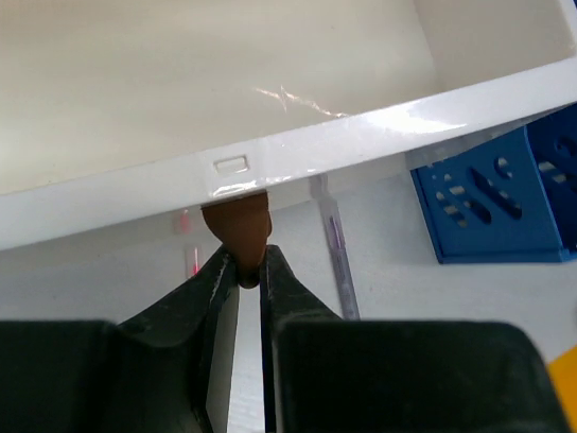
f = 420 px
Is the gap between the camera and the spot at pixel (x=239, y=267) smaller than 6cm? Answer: No
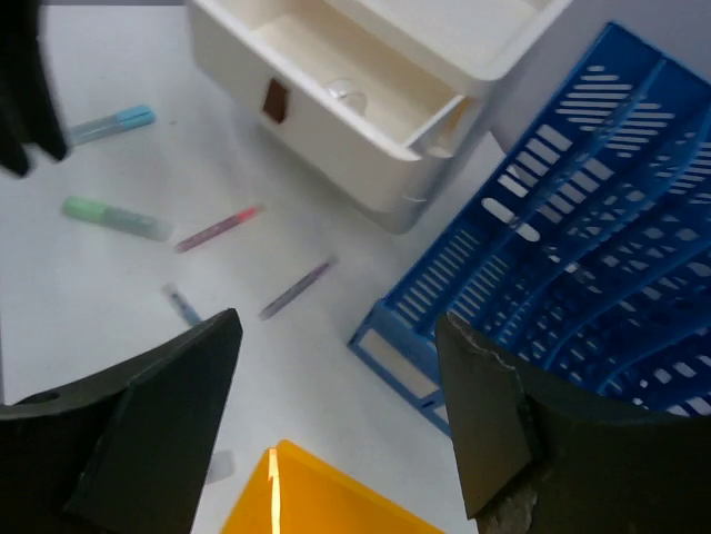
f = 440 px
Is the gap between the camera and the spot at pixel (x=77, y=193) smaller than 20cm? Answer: No
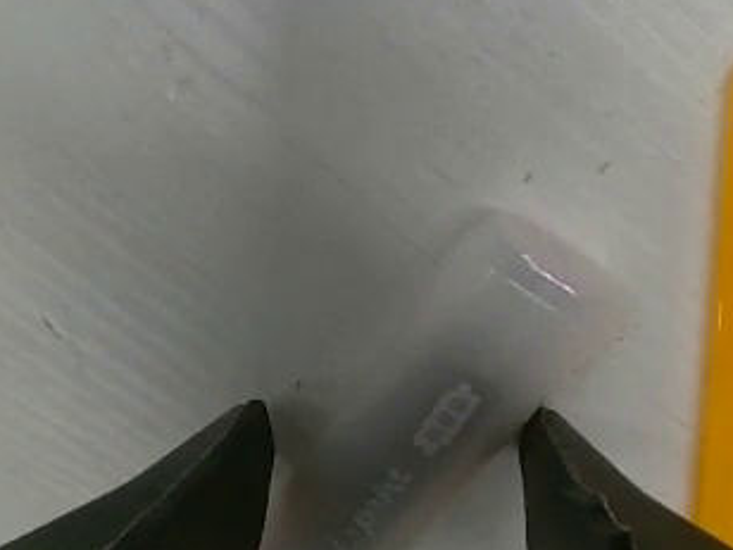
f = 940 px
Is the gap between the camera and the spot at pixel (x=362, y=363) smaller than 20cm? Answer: Yes
